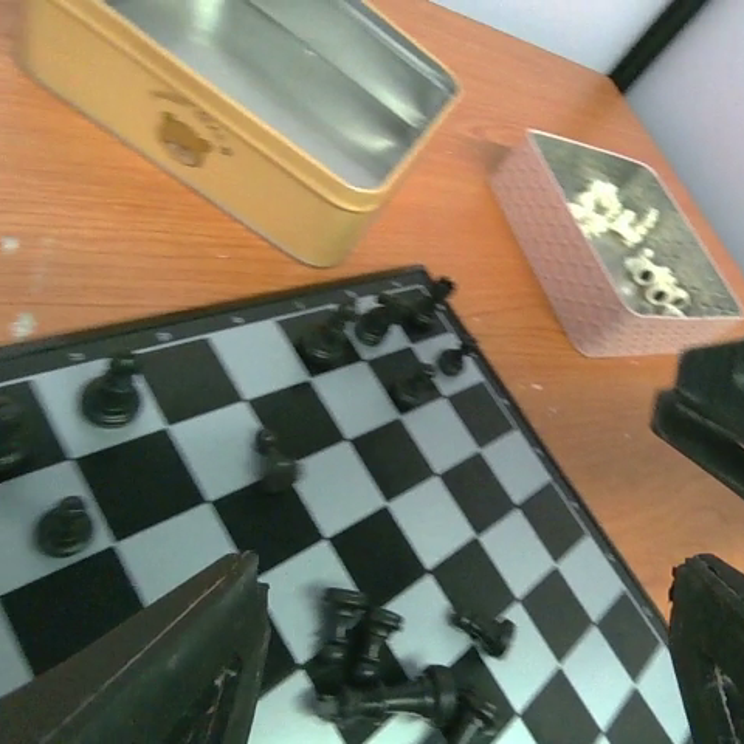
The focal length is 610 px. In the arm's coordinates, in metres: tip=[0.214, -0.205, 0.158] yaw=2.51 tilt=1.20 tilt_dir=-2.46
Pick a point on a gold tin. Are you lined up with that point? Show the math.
Gold tin: at (292, 109)
Going straight down, the gripper lands at: (228, 721)
Gap right in the picture ≈ -0.043 m, after correcting for the viewing angle (in raw pixels, the point is right of the landing spot)
Gap up in the picture ≈ 0.339 m
Picture right, in the arm's axes = (cos(yaw), sin(yaw)) = (cos(2.51), sin(2.51)) = (-0.807, 0.590)
Picture up, in the arm's axes = (-sin(yaw), cos(yaw)) = (-0.590, -0.807)
Move = gap right * picture right + gap up * picture up = -0.043 * (-0.807, 0.590) + 0.339 * (-0.590, -0.807) = (-0.165, -0.299) m
New position = tip + move = (0.214, -0.205) + (-0.165, -0.299) = (0.049, -0.504) m
Distance to move = sqrt((-0.165)^2 + (-0.299)^2) = 0.342 m
Lined up (within 0.02 m)? 0.342 >= 0.02, so no
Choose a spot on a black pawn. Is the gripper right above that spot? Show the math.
Black pawn: at (65, 530)
Going straight down, the gripper lands at: (228, 721)
Gap right in the picture ≈ -0.060 m
Gap up in the picture ≈ 0.042 m
Picture right, in the arm's axes = (cos(yaw), sin(yaw)) = (cos(2.51), sin(2.51)) = (-0.807, 0.590)
Picture up, in the arm's axes = (-sin(yaw), cos(yaw)) = (-0.590, -0.807)
Move = gap right * picture right + gap up * picture up = -0.060 * (-0.807, 0.590) + 0.042 * (-0.590, -0.807) = (0.024, -0.069) m
New position = tip + move = (0.214, -0.205) + (0.024, -0.069) = (0.238, -0.274) m
Distance to move = sqrt(0.024^2 + (-0.069)^2) = 0.073 m
Lined up (within 0.02 m)? 0.073 >= 0.02, so no
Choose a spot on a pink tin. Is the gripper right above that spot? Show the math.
Pink tin: at (582, 270)
Going straight down, the gripper lands at: (228, 721)
Gap right in the picture ≈ 0.160 m
Gap up in the picture ≈ 0.282 m
Picture right, in the arm's axes = (cos(yaw), sin(yaw)) = (cos(2.51), sin(2.51)) = (-0.807, 0.590)
Picture up, in the arm's axes = (-sin(yaw), cos(yaw)) = (-0.590, -0.807)
Move = gap right * picture right + gap up * picture up = 0.160 * (-0.807, 0.590) + 0.282 * (-0.590, -0.807) = (-0.295, -0.133) m
New position = tip + move = (0.214, -0.205) + (-0.295, -0.133) = (-0.081, -0.338) m
Distance to move = sqrt((-0.295)^2 + (-0.133)^2) = 0.324 m
Lined up (within 0.02 m)? 0.324 >= 0.02, so no
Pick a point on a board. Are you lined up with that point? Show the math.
Board: at (437, 507)
Going straight down, the gripper lands at: (228, 721)
Gap right in the picture ≈ 0.069 m
Gap up in the picture ≈ 0.090 m
Picture right, in the arm's axes = (cos(yaw), sin(yaw)) = (cos(2.51), sin(2.51)) = (-0.807, 0.590)
Picture up, in the arm's axes = (-sin(yaw), cos(yaw)) = (-0.590, -0.807)
Move = gap right * picture right + gap up * picture up = 0.069 * (-0.807, 0.590) + 0.090 * (-0.590, -0.807) = (-0.109, -0.032) m
New position = tip + move = (0.214, -0.205) + (-0.109, -0.032) = (0.105, -0.237) m
Distance to move = sqrt((-0.109)^2 + (-0.032)^2) = 0.114 m
Lined up (within 0.02 m)? 0.114 >= 0.02, so no
